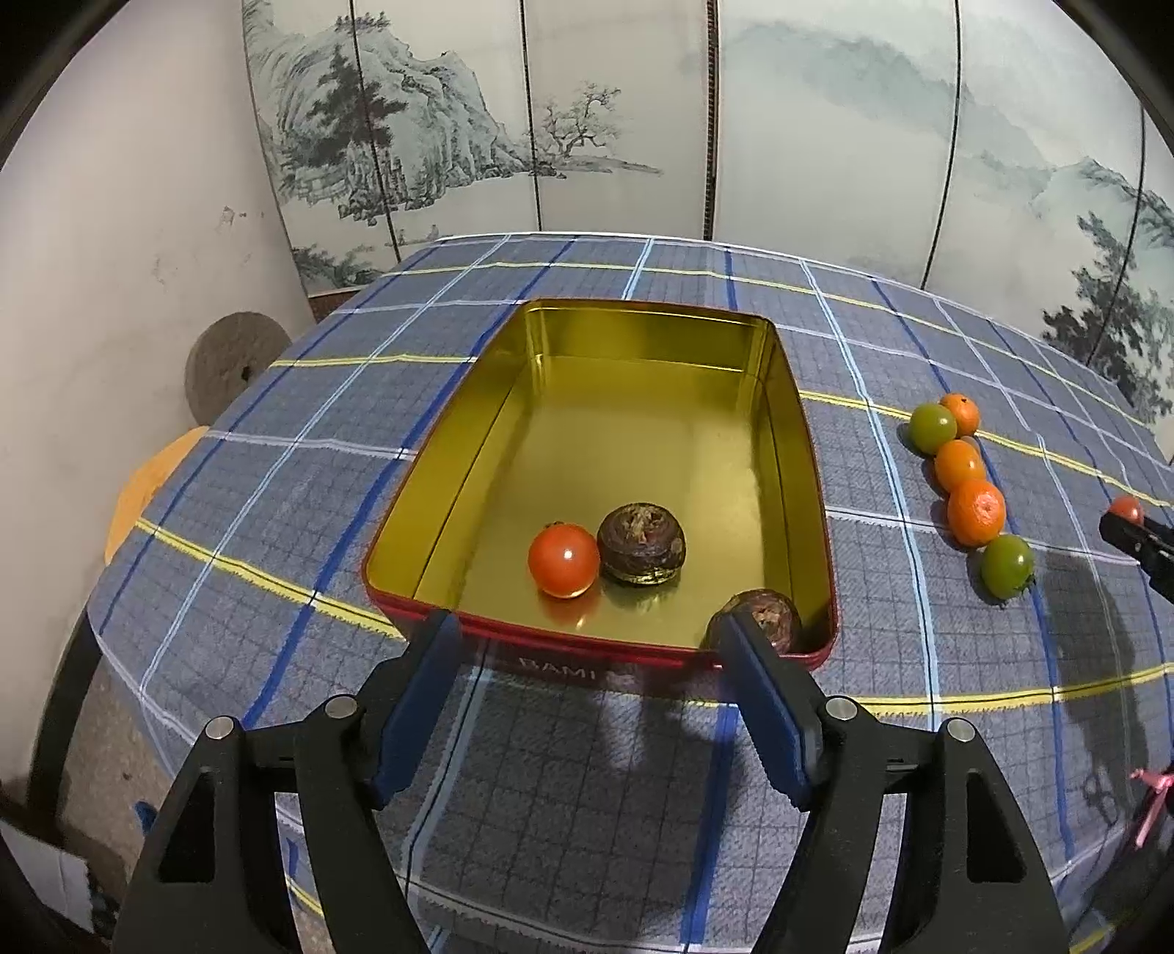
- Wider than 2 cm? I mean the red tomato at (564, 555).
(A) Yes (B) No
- (A)
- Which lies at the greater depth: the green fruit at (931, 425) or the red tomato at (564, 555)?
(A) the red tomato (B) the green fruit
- (B)
